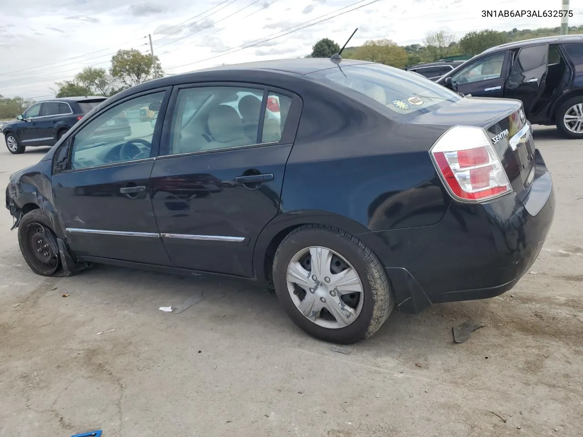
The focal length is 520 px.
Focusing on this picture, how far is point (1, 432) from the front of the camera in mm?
2639

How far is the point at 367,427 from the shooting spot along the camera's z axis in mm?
2436

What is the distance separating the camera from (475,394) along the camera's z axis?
2.59 meters

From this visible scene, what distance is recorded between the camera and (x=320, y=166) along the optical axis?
2.93 m

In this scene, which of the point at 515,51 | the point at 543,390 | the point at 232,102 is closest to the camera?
the point at 543,390

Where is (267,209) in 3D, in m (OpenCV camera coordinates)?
(-0.14, -0.05, 3.13)

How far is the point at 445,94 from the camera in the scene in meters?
3.79

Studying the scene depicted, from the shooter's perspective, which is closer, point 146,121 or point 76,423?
point 76,423

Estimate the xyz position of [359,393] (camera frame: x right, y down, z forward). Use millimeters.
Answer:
(355, 909, 2697)

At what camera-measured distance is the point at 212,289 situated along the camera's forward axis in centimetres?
425

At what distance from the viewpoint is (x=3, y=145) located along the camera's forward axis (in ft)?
70.3

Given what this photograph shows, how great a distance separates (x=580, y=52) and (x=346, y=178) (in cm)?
778

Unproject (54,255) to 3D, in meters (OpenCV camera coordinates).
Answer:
(-2.15, 0.34, 4.70)

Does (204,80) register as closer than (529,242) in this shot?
No

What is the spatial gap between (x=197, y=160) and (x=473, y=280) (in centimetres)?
187

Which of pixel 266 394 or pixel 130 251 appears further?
pixel 130 251

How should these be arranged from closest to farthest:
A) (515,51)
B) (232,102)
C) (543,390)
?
(543,390) < (232,102) < (515,51)

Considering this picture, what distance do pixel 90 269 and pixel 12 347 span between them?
1.47 meters

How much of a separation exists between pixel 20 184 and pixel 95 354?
225cm

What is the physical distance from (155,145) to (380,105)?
164 cm

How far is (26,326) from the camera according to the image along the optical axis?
3.86 m

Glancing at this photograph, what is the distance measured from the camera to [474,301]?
141 inches

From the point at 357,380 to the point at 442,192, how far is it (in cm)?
110
